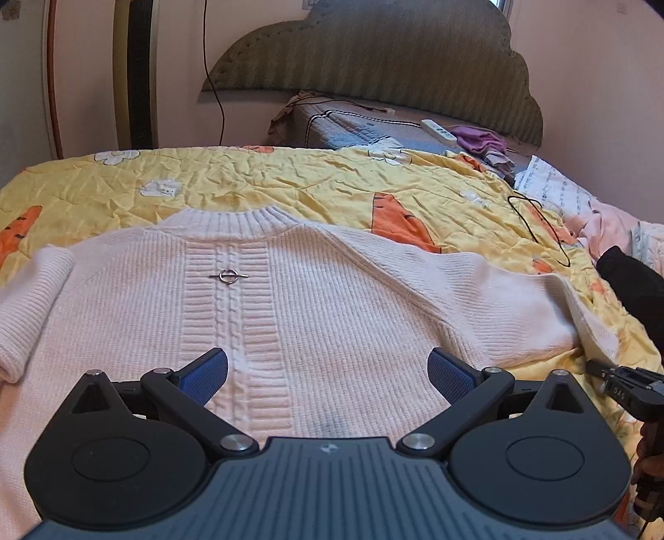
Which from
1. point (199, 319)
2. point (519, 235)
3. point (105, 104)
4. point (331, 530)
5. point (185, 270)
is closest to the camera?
point (331, 530)

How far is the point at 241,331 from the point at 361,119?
924 mm

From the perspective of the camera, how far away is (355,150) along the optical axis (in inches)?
25.12

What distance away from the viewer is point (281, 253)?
332 mm

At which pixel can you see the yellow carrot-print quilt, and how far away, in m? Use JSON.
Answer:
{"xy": [291, 183], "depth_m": 0.469}

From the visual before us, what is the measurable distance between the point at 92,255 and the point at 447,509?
0.369 m

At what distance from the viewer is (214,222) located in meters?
0.340

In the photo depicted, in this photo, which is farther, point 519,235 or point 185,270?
point 519,235

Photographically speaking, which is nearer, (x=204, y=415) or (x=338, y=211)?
(x=204, y=415)

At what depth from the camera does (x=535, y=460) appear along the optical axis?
0.149 ft

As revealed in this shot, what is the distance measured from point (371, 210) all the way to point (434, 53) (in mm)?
1269

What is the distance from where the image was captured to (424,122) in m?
1.038

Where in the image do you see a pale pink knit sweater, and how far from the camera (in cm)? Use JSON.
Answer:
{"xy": [316, 308], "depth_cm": 28.1}

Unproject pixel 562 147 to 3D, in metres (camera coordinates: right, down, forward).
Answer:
(1.709, -0.941, 1.643)

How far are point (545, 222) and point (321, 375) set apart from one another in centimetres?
64.1

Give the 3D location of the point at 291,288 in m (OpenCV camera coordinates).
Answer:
(-0.034, 0.012, 0.293)

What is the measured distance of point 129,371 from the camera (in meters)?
0.194

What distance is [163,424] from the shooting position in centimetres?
6.0

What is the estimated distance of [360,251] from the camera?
335 mm
